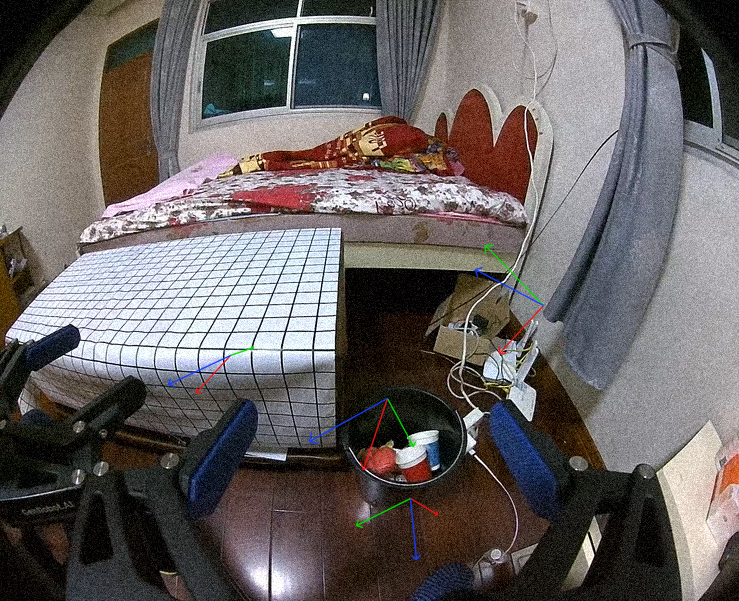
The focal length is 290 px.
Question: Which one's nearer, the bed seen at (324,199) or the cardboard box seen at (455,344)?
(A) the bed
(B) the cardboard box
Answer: (A)

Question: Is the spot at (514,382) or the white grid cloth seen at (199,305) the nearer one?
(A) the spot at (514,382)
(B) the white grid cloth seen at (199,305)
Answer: (B)

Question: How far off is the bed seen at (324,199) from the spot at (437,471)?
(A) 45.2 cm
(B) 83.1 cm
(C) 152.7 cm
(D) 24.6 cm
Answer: (B)

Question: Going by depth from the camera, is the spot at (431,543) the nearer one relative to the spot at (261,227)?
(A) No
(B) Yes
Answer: (B)

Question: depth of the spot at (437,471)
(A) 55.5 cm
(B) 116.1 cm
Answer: (A)

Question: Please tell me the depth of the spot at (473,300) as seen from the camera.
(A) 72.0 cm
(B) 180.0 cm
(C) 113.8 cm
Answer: (C)

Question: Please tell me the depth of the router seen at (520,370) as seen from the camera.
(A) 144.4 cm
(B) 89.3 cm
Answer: (B)

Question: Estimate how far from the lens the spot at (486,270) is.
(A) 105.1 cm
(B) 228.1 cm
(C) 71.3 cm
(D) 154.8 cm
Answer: (A)

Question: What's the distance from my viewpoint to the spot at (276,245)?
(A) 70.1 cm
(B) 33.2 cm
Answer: (A)

